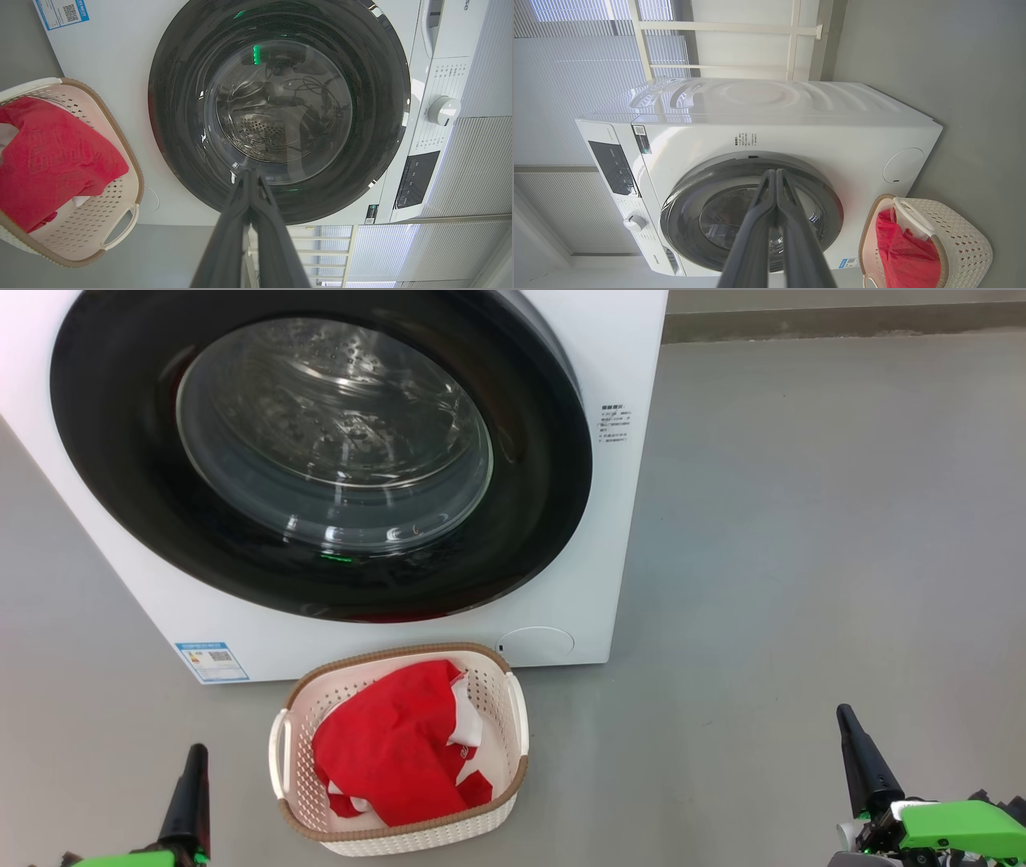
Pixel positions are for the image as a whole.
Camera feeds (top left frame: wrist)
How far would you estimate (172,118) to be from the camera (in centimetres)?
36.0

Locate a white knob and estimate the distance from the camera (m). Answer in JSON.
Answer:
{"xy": [444, 111], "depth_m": 0.319}

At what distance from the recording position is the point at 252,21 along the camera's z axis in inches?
11.69

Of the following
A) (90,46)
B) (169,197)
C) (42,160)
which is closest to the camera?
(42,160)

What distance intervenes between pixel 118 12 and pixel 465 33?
56.3cm

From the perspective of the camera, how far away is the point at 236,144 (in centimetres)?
43.2

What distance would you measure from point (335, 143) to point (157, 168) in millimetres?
396

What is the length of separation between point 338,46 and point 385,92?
104mm

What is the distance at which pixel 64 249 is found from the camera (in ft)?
1.040

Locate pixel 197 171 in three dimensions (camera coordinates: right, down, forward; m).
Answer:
(-0.120, 0.066, 0.403)

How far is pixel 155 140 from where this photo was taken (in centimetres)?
42.0

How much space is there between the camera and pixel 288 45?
330 millimetres

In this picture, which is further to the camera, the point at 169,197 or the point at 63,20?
the point at 169,197

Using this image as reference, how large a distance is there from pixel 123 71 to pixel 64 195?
0.760ft

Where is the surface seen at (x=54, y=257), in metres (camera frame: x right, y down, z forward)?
(-0.290, 0.170, 0.263)

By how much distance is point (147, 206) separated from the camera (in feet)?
1.689

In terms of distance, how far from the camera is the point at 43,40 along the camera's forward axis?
35.6 centimetres
